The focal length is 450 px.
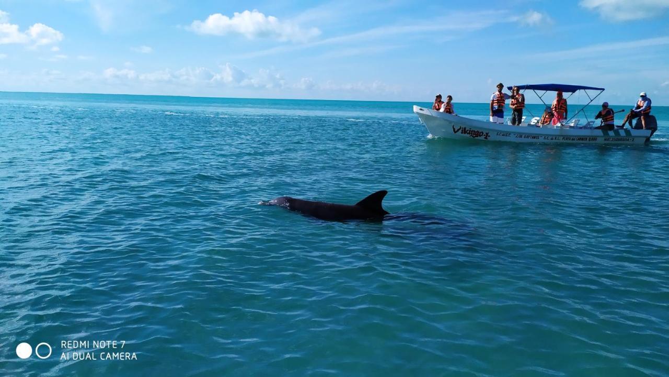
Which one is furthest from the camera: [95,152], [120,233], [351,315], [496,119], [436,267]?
[496,119]

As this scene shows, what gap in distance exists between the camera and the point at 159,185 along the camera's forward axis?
1780cm

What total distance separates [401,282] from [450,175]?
13384 mm

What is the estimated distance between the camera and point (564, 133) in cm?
3419

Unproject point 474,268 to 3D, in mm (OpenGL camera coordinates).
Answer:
(2983, -1712, -9570)

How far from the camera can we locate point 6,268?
9.25m

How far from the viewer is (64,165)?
2180 centimetres

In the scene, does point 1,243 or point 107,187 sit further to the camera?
point 107,187

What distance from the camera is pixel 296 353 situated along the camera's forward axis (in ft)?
21.2

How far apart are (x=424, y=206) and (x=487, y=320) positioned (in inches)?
306

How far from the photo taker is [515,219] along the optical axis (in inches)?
537

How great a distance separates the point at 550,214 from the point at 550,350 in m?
8.56

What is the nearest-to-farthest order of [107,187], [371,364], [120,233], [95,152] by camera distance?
[371,364] → [120,233] → [107,187] → [95,152]

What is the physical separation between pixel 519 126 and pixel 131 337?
32.5 m

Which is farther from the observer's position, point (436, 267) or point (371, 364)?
point (436, 267)

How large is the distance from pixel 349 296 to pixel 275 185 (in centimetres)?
1075

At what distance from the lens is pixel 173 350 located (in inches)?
257

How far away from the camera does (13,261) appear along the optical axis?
9641 millimetres

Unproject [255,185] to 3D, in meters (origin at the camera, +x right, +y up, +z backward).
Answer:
(-3.26, 0.14, -18.44)

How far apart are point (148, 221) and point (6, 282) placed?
173 inches

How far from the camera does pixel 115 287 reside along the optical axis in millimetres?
8523

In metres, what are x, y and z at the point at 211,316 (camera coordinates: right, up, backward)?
(-2.05, -2.14, -7.51)

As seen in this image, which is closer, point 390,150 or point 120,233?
point 120,233
